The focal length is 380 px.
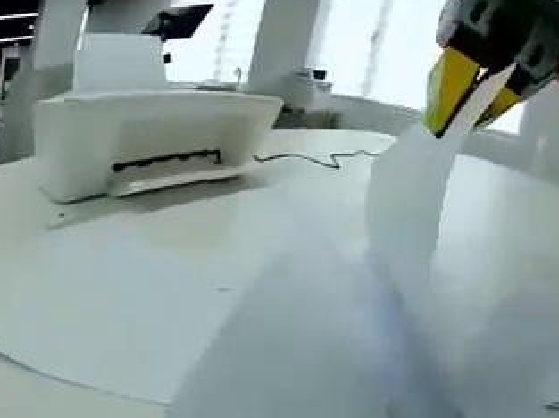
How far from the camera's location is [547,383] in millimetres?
197

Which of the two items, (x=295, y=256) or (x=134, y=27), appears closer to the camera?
(x=295, y=256)

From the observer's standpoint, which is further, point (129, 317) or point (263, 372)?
point (129, 317)

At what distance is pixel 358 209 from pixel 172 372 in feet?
1.355

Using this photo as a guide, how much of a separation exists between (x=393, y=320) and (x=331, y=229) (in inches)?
7.91

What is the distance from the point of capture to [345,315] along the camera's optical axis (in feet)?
0.928

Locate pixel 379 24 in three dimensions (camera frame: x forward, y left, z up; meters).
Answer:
(2.554, -0.634, 1.424)

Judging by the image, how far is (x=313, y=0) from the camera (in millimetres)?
2856

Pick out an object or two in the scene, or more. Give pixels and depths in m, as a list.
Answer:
- white printer (156, 134): 0.582 m

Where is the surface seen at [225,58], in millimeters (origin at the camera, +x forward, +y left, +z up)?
(3566, 625, 1500)

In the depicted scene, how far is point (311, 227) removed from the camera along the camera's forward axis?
47.1cm

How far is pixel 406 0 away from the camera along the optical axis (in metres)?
2.392

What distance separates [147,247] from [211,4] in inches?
109.53

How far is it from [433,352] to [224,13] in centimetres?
401.9

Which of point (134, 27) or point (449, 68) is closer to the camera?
point (449, 68)

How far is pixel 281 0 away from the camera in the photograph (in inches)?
120.96

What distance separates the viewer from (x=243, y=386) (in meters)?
0.204

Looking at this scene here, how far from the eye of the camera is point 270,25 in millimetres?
3168
